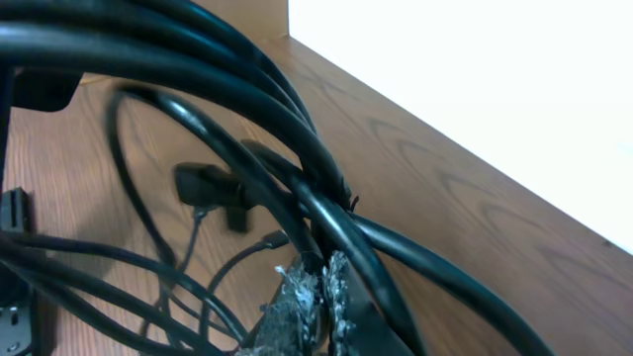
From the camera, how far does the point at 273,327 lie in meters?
0.06

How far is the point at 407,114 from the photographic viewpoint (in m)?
0.74

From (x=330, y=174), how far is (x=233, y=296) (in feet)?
1.26

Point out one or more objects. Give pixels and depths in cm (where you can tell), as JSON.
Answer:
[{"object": "cables", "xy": [296, 148]}, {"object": "small black plug", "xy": [211, 186]}, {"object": "white wall", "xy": [475, 80], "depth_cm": 58.9}]

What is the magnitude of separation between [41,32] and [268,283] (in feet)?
1.38

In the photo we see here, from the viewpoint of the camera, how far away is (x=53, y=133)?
26.11 inches

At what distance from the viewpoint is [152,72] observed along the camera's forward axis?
0.07m

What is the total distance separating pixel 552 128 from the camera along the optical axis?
511mm

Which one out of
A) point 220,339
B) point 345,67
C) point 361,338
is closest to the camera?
point 361,338

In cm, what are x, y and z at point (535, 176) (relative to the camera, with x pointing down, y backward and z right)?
(0.0, -56.5, 39.4)

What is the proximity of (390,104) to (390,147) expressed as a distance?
165 mm

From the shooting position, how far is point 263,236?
1.614ft

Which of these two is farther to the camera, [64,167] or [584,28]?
[64,167]

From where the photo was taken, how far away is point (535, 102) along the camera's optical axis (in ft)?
1.70

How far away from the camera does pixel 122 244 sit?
480mm

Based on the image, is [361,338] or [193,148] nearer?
[361,338]

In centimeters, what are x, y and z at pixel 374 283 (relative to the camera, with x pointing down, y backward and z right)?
(3.1, -9.3, 1.8)

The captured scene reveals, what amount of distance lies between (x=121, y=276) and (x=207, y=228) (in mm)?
131
